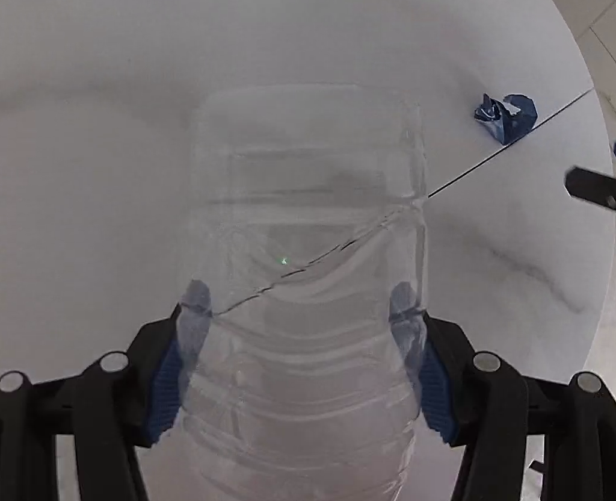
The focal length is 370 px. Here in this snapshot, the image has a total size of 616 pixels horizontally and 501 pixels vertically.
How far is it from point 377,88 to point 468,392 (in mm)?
231

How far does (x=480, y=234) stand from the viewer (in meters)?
0.241

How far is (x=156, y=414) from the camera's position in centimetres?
7.3

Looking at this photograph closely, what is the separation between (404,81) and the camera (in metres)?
0.256

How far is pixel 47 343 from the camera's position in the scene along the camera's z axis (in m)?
0.174

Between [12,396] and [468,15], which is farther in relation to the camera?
[468,15]

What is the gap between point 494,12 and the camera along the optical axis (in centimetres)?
30.8

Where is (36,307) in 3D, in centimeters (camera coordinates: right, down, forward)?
(-16.1, 4.0, 17.7)

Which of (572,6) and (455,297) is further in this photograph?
(572,6)

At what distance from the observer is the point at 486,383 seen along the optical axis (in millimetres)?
73

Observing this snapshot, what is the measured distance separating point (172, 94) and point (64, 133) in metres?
0.081

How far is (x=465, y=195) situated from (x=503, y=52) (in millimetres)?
183

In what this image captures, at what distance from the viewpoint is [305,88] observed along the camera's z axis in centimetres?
23.8

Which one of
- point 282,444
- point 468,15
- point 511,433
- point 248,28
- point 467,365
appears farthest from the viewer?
point 468,15

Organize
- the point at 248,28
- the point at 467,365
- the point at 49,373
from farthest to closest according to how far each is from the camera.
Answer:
the point at 248,28
the point at 49,373
the point at 467,365

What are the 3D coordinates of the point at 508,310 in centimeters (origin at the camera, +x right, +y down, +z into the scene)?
(14.2, 4.7, 23.4)

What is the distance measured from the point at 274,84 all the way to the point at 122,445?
235 mm

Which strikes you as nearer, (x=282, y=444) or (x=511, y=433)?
(x=511, y=433)

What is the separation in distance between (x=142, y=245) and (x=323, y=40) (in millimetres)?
199

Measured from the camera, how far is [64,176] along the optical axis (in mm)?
194

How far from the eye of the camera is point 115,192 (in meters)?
0.200

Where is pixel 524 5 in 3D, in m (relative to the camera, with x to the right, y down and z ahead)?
(0.281, -0.297, 0.330)

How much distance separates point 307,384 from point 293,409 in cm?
1.0
